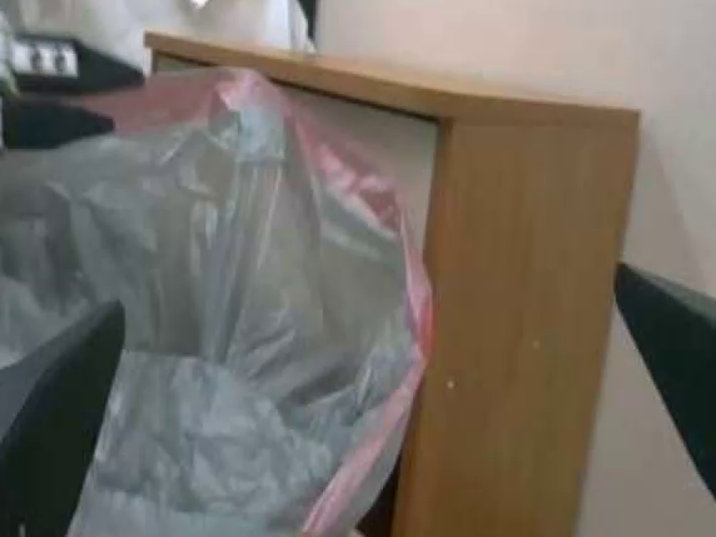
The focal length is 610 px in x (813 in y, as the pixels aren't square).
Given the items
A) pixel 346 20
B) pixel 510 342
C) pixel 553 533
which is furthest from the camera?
pixel 346 20

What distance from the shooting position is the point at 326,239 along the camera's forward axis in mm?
394

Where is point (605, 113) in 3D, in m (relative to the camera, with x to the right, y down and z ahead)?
(0.221, -0.105, 0.556)

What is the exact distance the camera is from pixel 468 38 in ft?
2.463

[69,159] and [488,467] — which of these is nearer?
[69,159]

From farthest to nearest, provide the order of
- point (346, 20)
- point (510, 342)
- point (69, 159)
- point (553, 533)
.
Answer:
point (346, 20) → point (553, 533) → point (510, 342) → point (69, 159)

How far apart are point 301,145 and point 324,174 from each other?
22 millimetres

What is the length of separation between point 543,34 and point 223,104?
42.4 centimetres

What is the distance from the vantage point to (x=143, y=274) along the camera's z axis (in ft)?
1.208

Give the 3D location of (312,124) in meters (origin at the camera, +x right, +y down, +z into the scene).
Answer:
(-0.031, -0.073, 0.412)

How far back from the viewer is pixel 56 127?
1.137 feet

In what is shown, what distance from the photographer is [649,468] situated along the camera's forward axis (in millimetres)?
653

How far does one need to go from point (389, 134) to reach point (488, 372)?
0.172 metres

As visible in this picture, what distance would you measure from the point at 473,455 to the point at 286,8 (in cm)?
56.4

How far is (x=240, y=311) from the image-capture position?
370 mm

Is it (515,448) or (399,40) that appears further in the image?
(399,40)

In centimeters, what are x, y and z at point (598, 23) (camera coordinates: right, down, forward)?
(25.1, -19.3, 64.4)

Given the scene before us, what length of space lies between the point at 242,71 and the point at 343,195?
96 millimetres

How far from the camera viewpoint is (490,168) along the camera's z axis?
0.434 meters

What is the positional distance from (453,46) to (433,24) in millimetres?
39

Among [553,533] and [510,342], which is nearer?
[510,342]

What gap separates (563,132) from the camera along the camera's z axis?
19.84 inches

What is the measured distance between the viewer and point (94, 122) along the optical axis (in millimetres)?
362
